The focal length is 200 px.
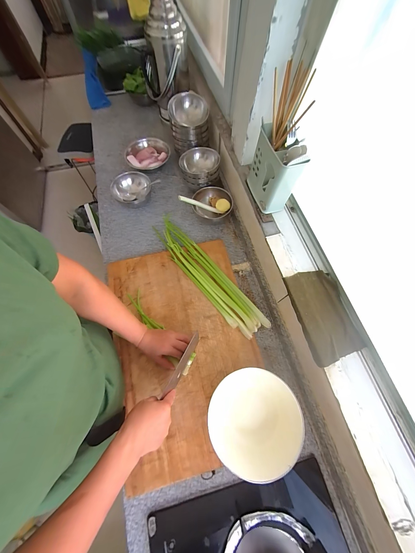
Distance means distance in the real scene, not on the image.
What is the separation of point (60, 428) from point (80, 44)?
1.874 meters

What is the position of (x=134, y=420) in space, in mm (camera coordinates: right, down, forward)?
(-126, 249, 350)

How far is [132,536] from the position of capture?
1.448ft

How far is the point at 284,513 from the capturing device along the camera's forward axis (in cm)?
44.5

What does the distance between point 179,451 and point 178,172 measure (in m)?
0.953

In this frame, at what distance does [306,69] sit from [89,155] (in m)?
1.454

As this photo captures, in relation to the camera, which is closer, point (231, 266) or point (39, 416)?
point (39, 416)

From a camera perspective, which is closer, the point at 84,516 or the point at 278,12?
the point at 84,516

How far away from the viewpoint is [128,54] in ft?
3.721

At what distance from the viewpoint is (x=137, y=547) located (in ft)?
1.424

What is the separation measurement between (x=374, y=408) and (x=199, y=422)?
0.383 meters

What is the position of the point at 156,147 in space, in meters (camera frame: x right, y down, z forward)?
(-0.223, -0.566, 0.887)

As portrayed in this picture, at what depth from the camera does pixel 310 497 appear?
929 mm

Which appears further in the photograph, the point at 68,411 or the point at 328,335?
the point at 328,335

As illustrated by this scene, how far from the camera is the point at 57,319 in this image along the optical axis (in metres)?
0.250

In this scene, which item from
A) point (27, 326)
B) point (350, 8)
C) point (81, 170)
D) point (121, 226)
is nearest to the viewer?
point (27, 326)

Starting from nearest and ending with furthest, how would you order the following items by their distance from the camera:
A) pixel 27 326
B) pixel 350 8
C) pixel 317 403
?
pixel 27 326 → pixel 350 8 → pixel 317 403

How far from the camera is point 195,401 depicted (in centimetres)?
51.9

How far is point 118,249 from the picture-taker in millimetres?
717

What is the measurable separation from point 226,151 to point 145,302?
589 millimetres

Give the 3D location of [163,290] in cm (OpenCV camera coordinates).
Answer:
(-13.9, 4.3, 63.4)

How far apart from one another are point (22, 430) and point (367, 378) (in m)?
0.572

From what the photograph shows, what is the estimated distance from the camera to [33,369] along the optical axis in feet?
0.690
